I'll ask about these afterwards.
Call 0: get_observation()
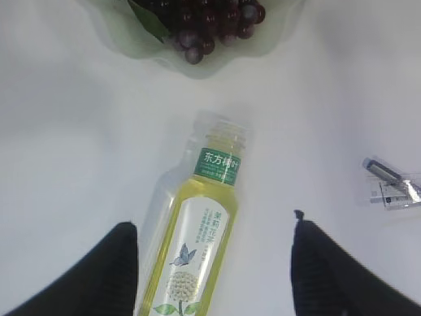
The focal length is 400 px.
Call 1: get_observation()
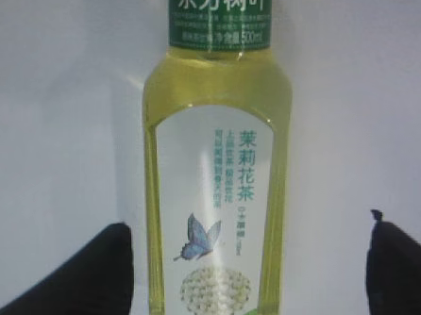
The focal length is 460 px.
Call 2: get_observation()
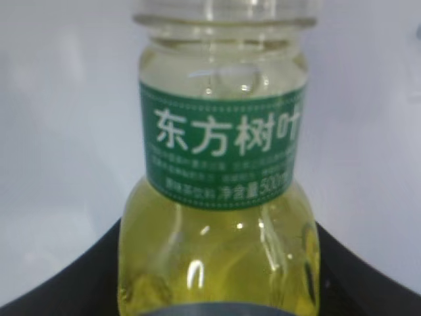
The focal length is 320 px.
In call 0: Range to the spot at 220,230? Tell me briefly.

35.7 centimeters from the camera.

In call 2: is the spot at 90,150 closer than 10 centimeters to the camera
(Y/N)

N

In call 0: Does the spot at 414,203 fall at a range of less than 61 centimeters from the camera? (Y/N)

Y

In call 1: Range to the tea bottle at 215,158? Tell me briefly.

The depth is 16.9 centimeters.

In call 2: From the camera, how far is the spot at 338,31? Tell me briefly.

Roughly 21.1 centimeters from the viewpoint.

